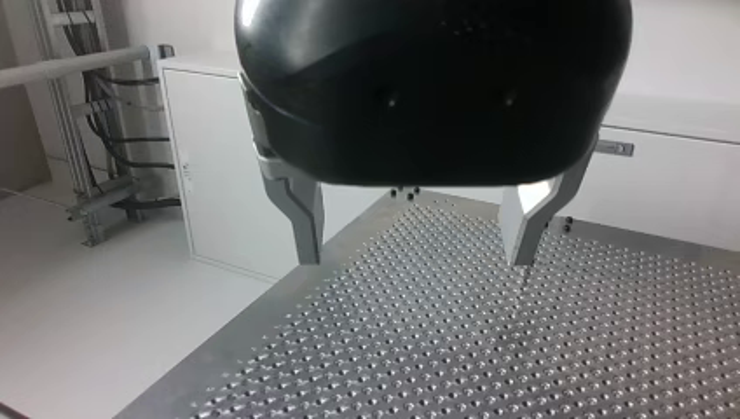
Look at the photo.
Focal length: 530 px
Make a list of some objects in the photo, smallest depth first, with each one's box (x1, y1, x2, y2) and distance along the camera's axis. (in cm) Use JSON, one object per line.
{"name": "white metal cabinet", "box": [562, 129, 740, 251], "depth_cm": 111.9}
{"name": "metal pipe", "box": [0, 45, 150, 89], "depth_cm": 169.7}
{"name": "white metal cabinet", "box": [161, 54, 386, 281], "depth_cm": 179.7}
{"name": "metal frame", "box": [0, 0, 166, 246], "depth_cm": 213.1}

